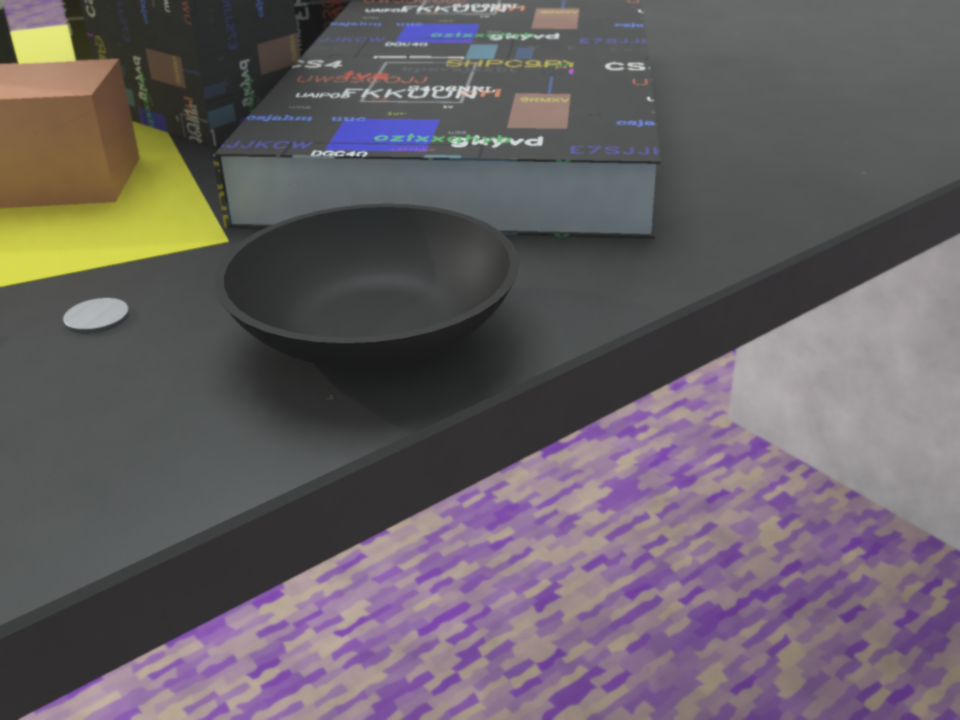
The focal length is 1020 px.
Input: What is the distance between the camera and the book at pixel x=459, y=119? In mm, please. Format: JSON
Output: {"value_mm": 420}
Input: Pixel x=737, y=677 vs the bowl at pixel x=367, y=283: how much deeper into the scene is the first? In mm, please. Format: JSON
Output: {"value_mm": 722}
Input: What's the depth of the coin at pixel x=96, y=315 in this frame? In mm, please. Format: JSON
Output: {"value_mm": 347}
Input: distance camera pixel x=455, y=433
In mm, please. Format: JSON
Output: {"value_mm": 297}
Input: How far does pixel x=352, y=219 lie from the point of view of this shot? In mm, please. Format: JSON
Output: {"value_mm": 363}
Input: Checking: how far is pixel x=806, y=345 from my camera right now? In mm, please. Format: JSON
Output: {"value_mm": 1312}
